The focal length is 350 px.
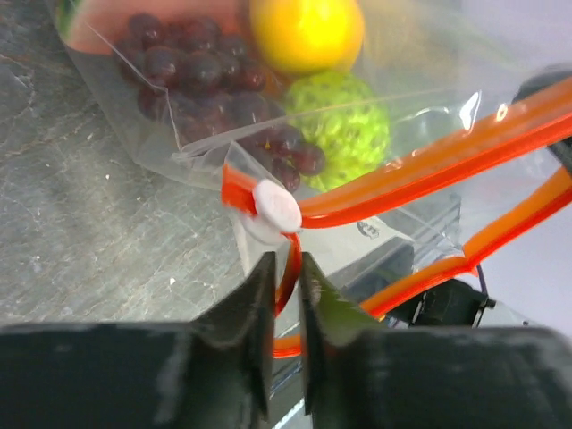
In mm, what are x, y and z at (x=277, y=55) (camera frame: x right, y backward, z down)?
(-9, -211, -96)

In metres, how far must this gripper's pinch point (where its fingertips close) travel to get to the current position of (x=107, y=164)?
0.151

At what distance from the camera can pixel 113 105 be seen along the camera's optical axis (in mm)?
222

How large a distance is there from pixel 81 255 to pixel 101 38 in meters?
0.135

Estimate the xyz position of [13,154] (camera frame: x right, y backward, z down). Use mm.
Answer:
(-155, -192, -33)

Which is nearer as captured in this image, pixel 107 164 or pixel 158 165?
pixel 107 164

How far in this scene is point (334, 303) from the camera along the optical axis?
91 millimetres

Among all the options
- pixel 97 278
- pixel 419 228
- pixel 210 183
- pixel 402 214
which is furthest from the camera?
pixel 419 228

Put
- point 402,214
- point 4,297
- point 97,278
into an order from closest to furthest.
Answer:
1. point 4,297
2. point 97,278
3. point 402,214

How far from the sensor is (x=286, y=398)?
41.6cm

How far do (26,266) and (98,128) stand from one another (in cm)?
9.4

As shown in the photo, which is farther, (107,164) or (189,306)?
(189,306)

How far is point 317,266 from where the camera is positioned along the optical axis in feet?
0.412

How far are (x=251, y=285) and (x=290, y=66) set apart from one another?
0.157 meters

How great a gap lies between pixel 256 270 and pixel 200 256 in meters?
0.185

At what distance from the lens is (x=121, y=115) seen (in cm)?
22.7

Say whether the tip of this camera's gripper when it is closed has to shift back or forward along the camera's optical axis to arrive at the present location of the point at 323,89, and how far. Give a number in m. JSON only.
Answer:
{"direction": "forward", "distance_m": 0.071}

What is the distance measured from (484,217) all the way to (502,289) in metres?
0.180

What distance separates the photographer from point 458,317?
1.341ft

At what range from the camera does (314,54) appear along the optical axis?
0.208 m

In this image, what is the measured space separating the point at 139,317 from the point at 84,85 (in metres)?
0.167

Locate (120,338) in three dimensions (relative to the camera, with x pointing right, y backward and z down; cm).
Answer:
(-1.7, -3.3, 1.2)

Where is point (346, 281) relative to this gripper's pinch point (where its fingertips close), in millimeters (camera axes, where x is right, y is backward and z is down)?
(75, -316, 70)

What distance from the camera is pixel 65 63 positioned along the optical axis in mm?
200

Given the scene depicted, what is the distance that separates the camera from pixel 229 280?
32.1 cm

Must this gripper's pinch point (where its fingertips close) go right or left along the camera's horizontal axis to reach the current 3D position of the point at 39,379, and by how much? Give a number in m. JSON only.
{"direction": "left", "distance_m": 0.020}

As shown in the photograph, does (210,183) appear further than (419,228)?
No
